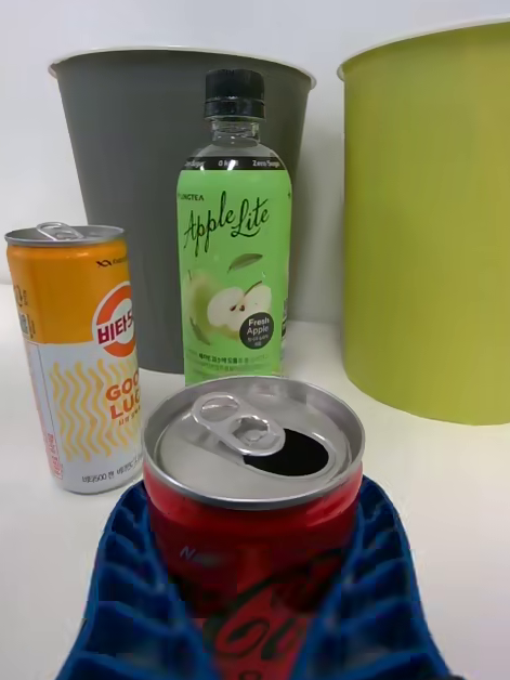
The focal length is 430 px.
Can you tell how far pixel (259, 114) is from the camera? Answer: 0.213 m
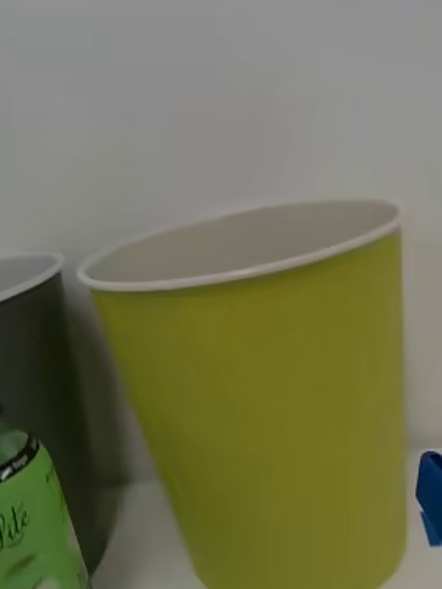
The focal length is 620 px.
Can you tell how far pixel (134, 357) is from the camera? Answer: 0.345 m
